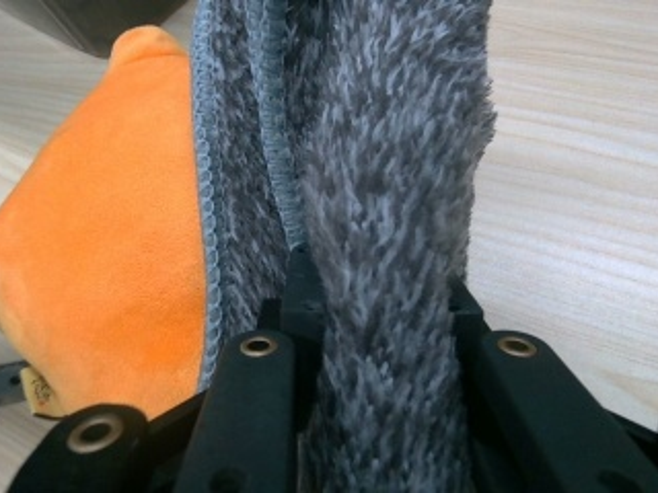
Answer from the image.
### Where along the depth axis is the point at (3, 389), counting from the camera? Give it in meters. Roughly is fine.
0.14 m

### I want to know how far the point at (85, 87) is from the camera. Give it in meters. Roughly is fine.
0.29 m

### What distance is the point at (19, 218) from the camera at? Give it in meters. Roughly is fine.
0.12 m

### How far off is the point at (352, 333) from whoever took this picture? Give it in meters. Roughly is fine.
0.07 m

